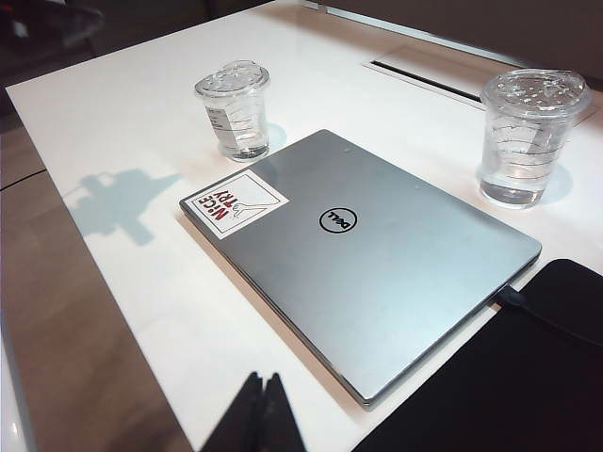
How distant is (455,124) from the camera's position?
2.020ft

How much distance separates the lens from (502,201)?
1.555 ft

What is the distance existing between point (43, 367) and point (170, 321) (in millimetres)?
1046

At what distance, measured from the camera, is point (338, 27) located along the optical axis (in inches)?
38.08

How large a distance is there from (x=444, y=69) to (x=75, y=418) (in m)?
1.163

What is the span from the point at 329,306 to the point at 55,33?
1.095 ft

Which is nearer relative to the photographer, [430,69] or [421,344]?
[421,344]

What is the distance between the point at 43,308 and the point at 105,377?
15.21 inches

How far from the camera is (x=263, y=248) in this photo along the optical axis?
0.442 m

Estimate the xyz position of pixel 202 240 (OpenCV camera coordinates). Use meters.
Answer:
(-0.119, 0.018, 0.485)

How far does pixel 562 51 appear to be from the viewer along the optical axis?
65.6cm

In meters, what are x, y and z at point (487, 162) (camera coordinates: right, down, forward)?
(0.196, -0.068, 0.467)

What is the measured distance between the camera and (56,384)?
1.154 meters

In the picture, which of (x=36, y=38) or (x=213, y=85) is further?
(x=213, y=85)

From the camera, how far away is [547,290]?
38.3 cm

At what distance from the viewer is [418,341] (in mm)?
347

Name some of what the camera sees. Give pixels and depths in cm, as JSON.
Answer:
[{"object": "laptop", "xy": [377, 255], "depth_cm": 41.7}, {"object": "cup", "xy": [236, 112], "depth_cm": 54.4}]

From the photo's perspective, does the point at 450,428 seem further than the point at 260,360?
No
